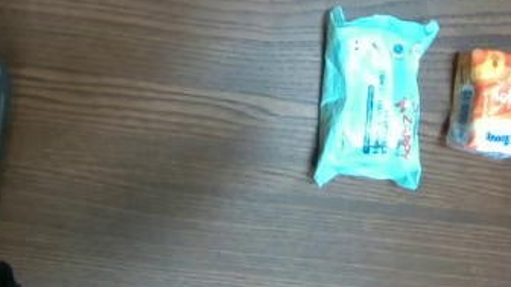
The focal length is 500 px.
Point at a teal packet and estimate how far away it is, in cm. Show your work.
Location: (379, 43)
Endpoints: (364, 176), (384, 16)
Apparent span = √((384 − 364)² + (176 − 16)²) = 161 px
Real span ≈ 11.7 cm
Distance = focal length × real span ÷ apparent span = 500 × 11.7 ÷ 161 = 36.3 cm
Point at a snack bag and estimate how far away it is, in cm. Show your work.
Location: (493, 93)
Endpoints: (485, 154), (499, 52)
Apparent span = √((499 − 485)² + (154 − 52)²) = 103 px
Real span ≈ 7.5 cm
Distance = focal length × real span ÷ apparent span = 500 × 7.5 ÷ 103 = 36.4 cm
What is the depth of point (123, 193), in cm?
36.4
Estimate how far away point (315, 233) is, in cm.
38.1
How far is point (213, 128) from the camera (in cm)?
36.8
